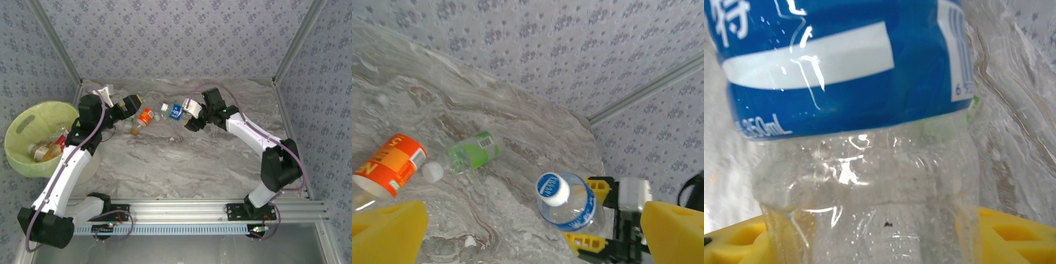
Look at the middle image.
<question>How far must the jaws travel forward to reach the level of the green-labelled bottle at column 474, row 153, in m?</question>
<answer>0.260</answer>
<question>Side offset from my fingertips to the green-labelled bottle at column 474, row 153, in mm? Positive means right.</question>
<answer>-104</answer>
